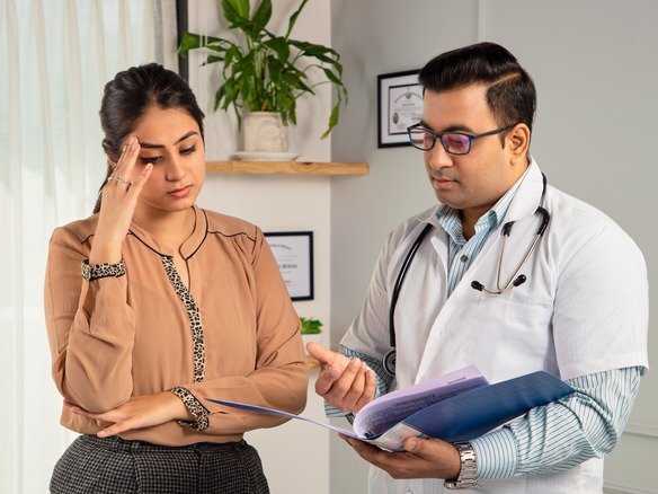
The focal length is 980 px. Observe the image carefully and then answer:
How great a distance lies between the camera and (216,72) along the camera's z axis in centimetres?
371

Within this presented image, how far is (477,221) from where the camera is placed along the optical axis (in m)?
1.93

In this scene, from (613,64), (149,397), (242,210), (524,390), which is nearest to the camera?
(524,390)

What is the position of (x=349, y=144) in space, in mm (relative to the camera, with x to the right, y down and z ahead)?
(85, -416, 4012)

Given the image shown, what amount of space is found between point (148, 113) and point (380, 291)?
61cm

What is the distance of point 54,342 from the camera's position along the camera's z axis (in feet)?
6.15

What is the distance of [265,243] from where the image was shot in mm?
2148

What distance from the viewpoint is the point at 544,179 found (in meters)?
1.92

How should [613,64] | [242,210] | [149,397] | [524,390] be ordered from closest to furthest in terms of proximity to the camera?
1. [524,390]
2. [149,397]
3. [613,64]
4. [242,210]

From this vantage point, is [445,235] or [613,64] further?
[613,64]

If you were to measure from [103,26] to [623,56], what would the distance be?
174 centimetres

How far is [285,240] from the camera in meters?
3.91

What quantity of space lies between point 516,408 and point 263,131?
2.21 m

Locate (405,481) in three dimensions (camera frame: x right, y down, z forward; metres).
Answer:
(0.15, 0.47, 1.97)

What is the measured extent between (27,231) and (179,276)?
149 cm

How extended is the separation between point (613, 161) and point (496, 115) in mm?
1357

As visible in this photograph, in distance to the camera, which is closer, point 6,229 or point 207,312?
point 207,312

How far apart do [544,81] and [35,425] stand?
2052 mm

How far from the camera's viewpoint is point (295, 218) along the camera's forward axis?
398 cm

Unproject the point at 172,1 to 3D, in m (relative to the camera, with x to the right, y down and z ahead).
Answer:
(-0.58, -0.91, 3.63)

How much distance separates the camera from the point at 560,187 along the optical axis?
3246 millimetres

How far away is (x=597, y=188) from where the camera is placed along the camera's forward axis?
3.13 m

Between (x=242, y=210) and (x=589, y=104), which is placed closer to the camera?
(x=589, y=104)
